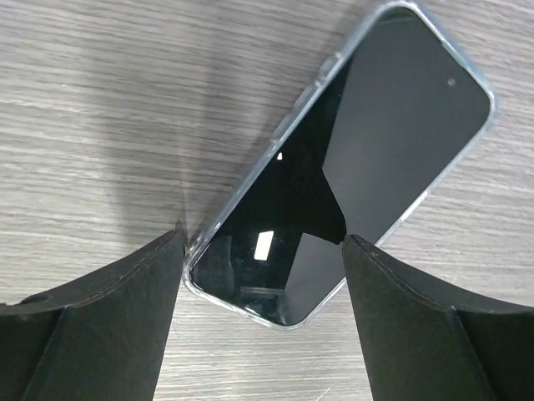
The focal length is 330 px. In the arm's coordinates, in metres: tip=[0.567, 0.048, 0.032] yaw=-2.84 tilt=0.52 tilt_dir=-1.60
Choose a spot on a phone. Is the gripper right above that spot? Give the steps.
Phone: pixel (397, 104)
Spot straight below the gripper: (261, 238)
Error right in the image ≈ 0.056 m
Error up in the image ≈ 0.060 m
Image right, in the arm's axes = (cos(yaw), sin(yaw)) = (cos(-2.84), sin(-2.84)) = (-0.955, -0.297)
Image up, in the arm's axes = (-sin(yaw), cos(yaw)) = (0.297, -0.955)
Move = error right * image right + error up * image up = 0.056 * (-0.955, -0.297) + 0.060 * (0.297, -0.955) = (-0.036, -0.074) m
Target = tip + move = (0.567, 0.048) + (-0.036, -0.074) = (0.531, -0.026) m
Distance to move = sqrt((-0.036)^2 + (-0.074)^2) = 0.082 m
Lined up (within 0.02 m)? 0.082 >= 0.02, so no
